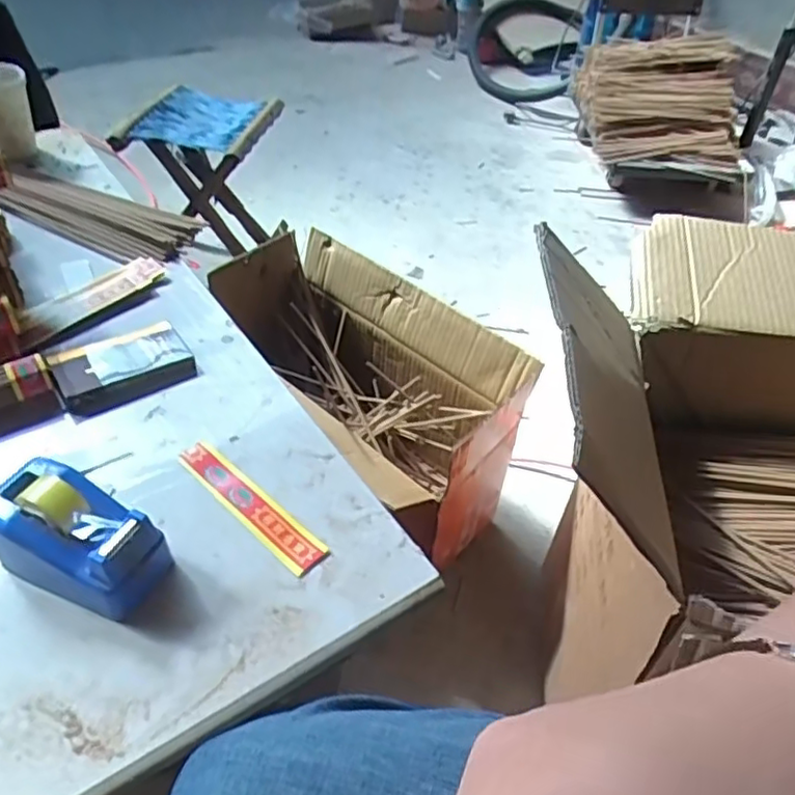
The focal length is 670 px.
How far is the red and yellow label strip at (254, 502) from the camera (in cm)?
46.2
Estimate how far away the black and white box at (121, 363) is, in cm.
54.2
